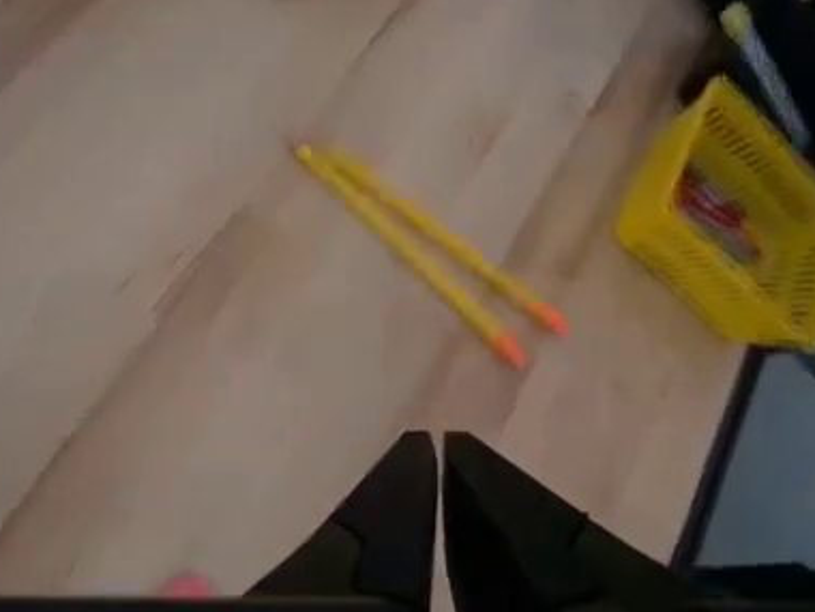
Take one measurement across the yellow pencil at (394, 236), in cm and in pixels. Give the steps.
Actual size ≈ 17.4 cm
Edge pixels: (303, 147), (524, 363)
Size in the image = √((524 - 303)² + (363 - 147)²) = 309 px
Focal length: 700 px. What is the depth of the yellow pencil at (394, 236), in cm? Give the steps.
Depth = focal length × actual size / size in the image = 700 × 17.4 / 309 = 39.4 cm
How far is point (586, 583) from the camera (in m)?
0.062
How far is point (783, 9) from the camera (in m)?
0.523
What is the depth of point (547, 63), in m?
0.456
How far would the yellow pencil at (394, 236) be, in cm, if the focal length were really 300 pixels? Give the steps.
Depth = focal length × actual size / size in the image = 300 × 17.4 / 309 = 16.9 cm
